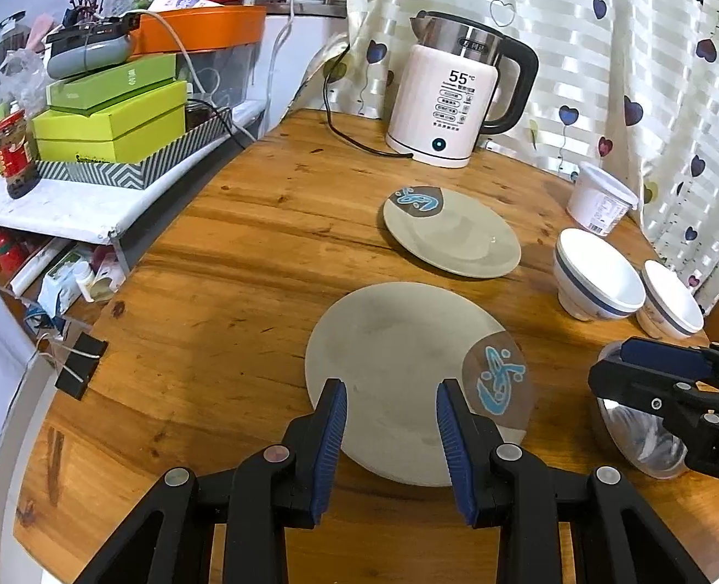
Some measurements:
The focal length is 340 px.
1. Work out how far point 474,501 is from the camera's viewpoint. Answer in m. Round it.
about 0.06 m
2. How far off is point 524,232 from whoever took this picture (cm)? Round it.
about 39 cm
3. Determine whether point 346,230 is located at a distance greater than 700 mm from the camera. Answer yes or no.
no
